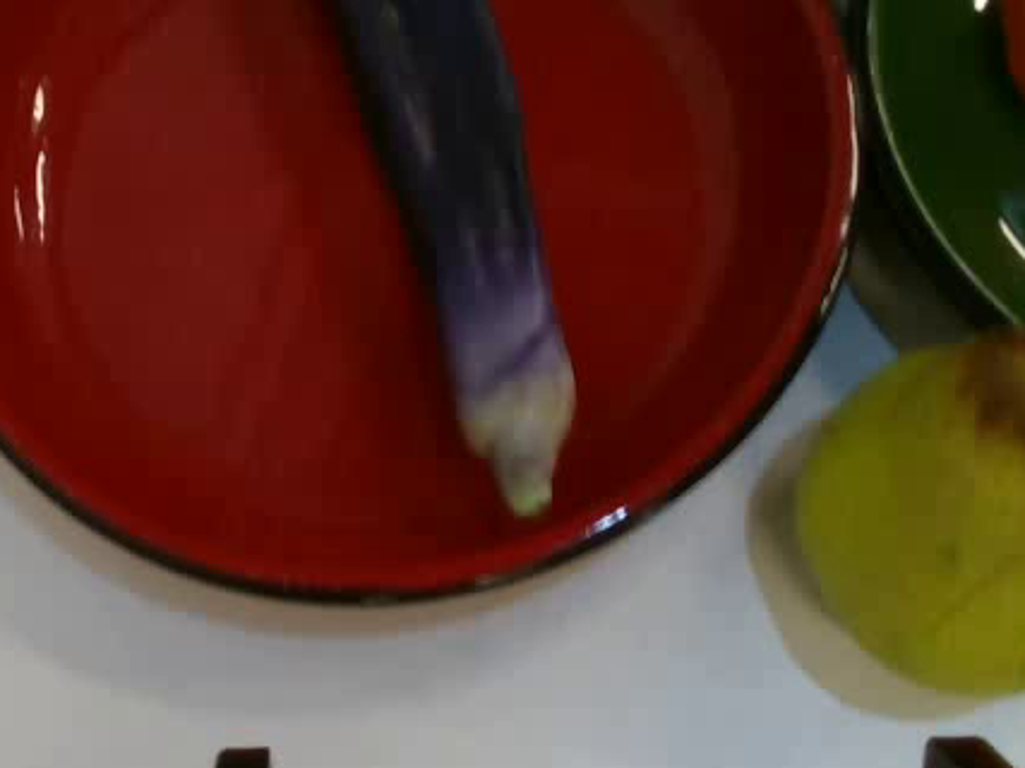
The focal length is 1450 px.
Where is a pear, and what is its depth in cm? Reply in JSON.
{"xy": [942, 488], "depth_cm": 28.9}
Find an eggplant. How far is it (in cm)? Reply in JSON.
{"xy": [421, 30], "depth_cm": 37.7}
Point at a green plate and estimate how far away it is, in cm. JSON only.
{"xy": [990, 174], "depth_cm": 37.6}
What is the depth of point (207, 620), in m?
0.379
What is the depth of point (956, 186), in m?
0.369
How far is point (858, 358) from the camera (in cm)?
37.7
